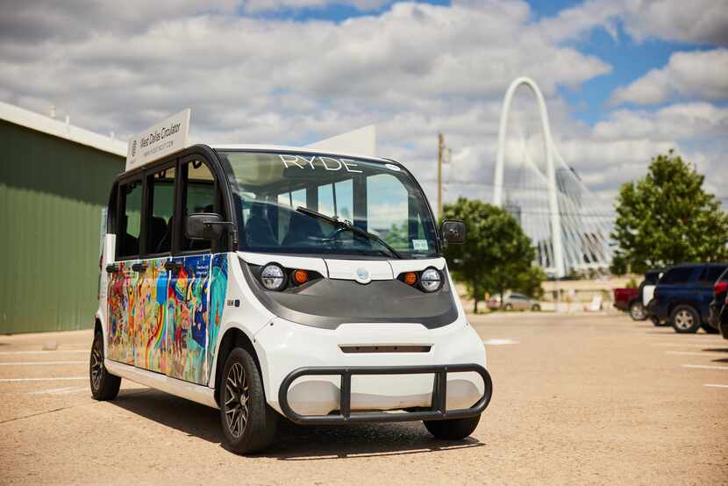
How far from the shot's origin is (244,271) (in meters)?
6.29

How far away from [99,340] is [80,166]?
15.4 metres

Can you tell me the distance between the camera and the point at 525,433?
7.30m

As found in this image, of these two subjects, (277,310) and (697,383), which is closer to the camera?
(277,310)

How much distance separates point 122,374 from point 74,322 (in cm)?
1596

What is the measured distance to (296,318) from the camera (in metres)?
5.98

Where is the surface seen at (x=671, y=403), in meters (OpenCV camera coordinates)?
(3.14, 1.63, 9.38)

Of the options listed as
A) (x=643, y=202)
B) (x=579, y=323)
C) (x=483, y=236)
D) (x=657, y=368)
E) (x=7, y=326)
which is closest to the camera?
(x=657, y=368)

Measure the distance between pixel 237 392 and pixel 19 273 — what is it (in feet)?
56.1

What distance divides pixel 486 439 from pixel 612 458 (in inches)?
42.5

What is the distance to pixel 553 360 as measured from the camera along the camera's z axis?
15.2 meters

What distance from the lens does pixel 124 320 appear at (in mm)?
8727

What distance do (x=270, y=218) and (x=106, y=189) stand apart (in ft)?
64.4

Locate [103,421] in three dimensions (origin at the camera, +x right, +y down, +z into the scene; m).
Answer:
(-2.25, 1.54, 7.94)

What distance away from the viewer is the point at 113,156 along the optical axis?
83.3ft

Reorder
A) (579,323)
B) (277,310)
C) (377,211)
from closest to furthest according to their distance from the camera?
1. (277,310)
2. (377,211)
3. (579,323)

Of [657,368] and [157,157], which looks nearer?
[157,157]

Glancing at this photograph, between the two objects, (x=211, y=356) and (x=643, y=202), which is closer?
(x=211, y=356)

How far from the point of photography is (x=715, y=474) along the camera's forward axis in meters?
5.68

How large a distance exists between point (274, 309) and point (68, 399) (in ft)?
14.3

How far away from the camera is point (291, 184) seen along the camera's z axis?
22.8 feet

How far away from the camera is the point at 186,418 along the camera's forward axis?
8.25 meters

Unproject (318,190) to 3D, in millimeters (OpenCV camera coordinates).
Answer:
(-345, -398, 7012)
